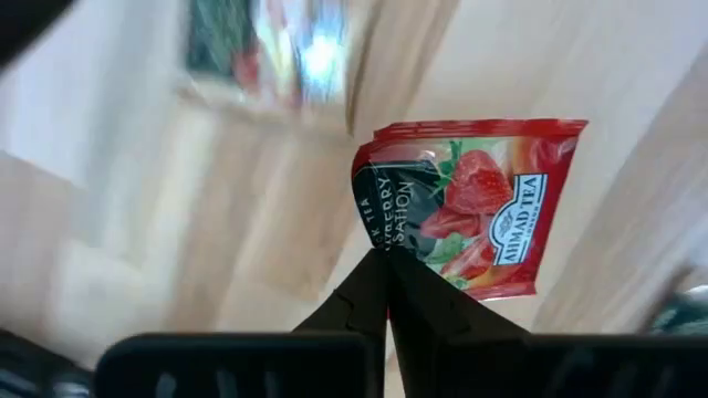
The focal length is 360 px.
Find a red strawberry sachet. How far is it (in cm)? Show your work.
Position in the image: (458, 181)
Opposite edges: (358, 209), (554, 209)
Span in pixels = 554 - 358 = 196 px
Real span ≈ 6.2 cm
Distance = focal length × real span / span in pixels = 360 × 6.2 / 196 = 11.4 cm
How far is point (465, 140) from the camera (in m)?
0.102
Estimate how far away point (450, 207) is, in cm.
10.5
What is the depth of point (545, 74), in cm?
13.7
